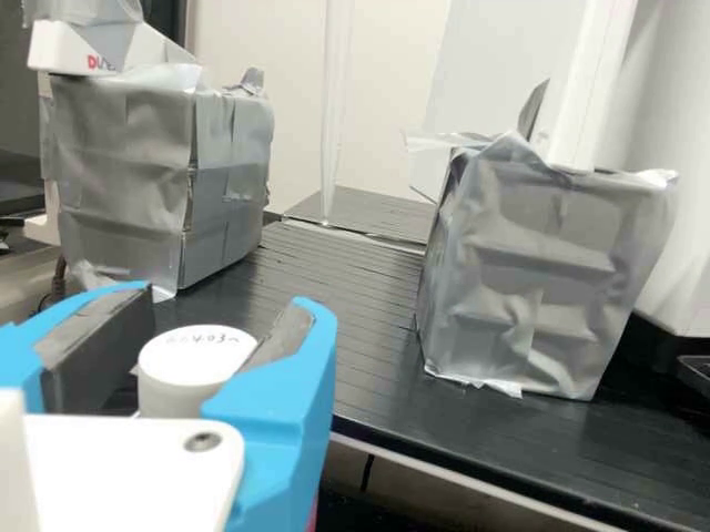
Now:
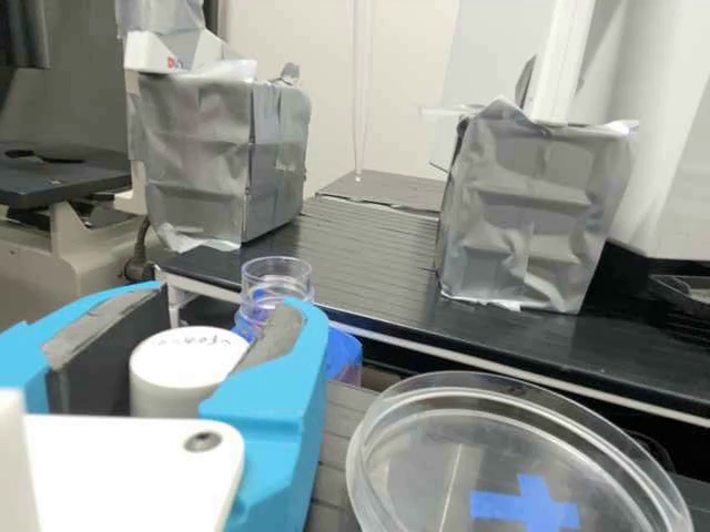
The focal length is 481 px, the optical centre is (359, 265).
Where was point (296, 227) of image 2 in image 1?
[252, 265]
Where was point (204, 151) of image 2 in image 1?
[132, 175]
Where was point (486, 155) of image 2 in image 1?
[488, 204]
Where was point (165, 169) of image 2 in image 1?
[83, 194]
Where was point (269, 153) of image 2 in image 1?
[216, 180]
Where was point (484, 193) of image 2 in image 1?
[483, 251]
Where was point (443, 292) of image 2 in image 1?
[426, 367]
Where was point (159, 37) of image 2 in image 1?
[75, 29]
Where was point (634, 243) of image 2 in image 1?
[661, 315]
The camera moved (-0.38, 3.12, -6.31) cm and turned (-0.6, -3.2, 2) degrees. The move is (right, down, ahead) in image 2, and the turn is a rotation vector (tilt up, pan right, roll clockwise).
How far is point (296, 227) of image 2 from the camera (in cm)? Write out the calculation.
Same point in image 1: (252, 265)
Lens distortion: small
With the camera's turn undone = (252, 265) rotated by (0.6, 3.2, -2) degrees = (280, 263)
Shift in y = 263 - 227 = 36 px
Pixels from centre = 263 - 265 = -2 px
Depth = (focal length * move down - pixels from centre * move ahead) / shift = (481 * 3.12 - (-2) * (-6.31)) / 36 = (1500.72 - 12.62) / 36 = 1488.1 / 36 = 41.3 cm
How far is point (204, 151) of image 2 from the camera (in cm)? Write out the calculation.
Same point in image 1: (132, 175)
Lens distortion: small
With the camera's turn undone = (132, 175) rotated by (0.6, 3.2, -2) degrees = (161, 179)
Shift in x = 161 - 204 = -43 px
Pixels from centre = 161 - 359 = -198 px
Depth = (focal length * move right - pixels from centre * move ahead) / shift = (481 * (-0.38) - (-198) * (-6.31)) / (-43) = (-182.78 - 1249.38) / (-43) = -1432.16 / (-43) = 33.3 cm
